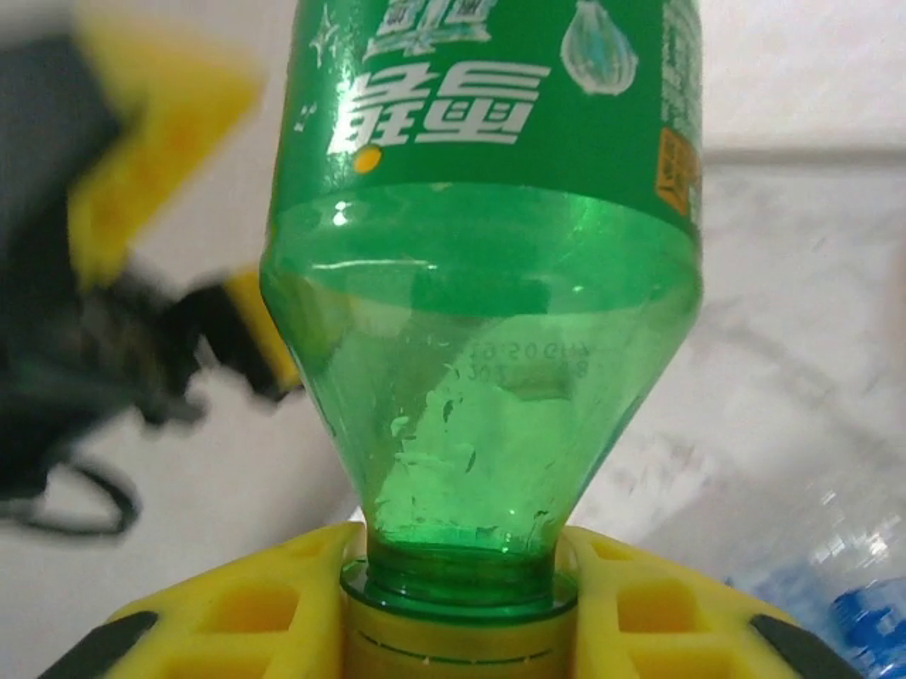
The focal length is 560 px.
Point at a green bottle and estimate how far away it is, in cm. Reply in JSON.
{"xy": [482, 283], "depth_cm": 6.6}
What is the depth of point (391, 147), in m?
0.069
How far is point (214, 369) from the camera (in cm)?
23.1
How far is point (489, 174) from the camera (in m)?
0.067
